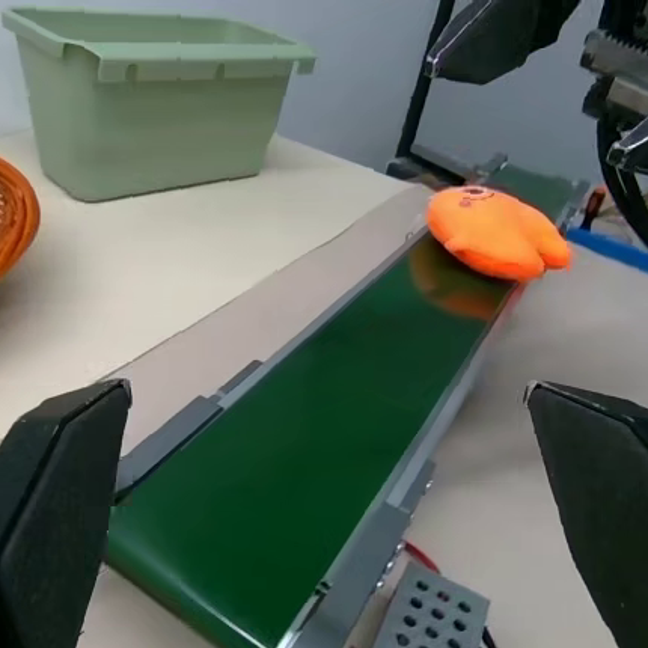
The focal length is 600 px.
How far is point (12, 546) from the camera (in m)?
0.060
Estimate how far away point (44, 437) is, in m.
0.073
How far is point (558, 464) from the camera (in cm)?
9.3
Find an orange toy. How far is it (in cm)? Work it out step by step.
Location: (498, 229)
Edge pixels: (429, 201), (562, 267)
Apparent size = sqrt((562 - 429)^2 + (267 - 201)^2) = 148 px
True size ≈ 10.5 cm
Depth = focal length * true size / apparent size = 600 * 10.5 / 148 = 42.6 cm
